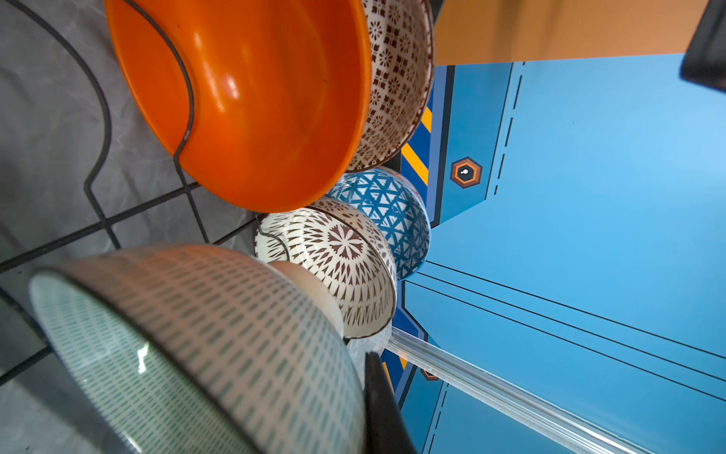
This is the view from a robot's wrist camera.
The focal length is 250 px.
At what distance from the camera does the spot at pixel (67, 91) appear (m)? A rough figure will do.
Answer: approx. 0.11 m
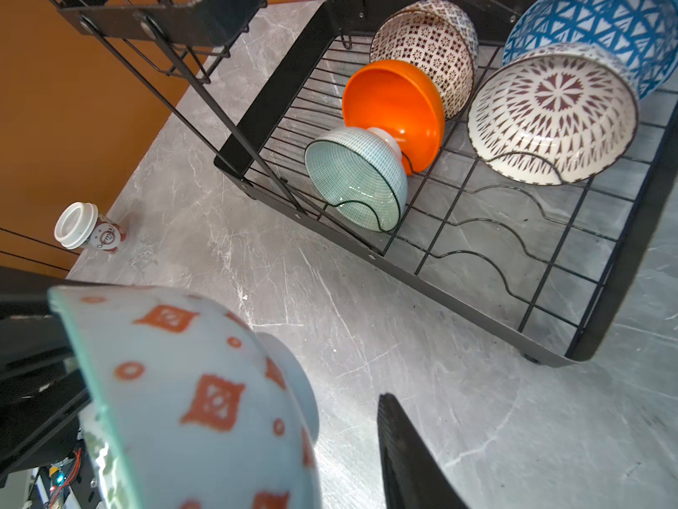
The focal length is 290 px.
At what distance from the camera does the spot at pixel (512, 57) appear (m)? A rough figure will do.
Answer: approx. 0.28 m
